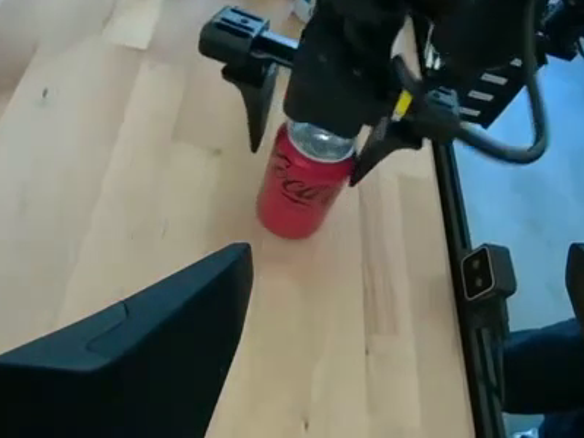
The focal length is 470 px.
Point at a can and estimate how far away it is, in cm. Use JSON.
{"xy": [310, 165], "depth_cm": 34.9}
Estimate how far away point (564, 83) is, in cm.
230.9
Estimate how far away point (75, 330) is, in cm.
6.5
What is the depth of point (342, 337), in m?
0.401
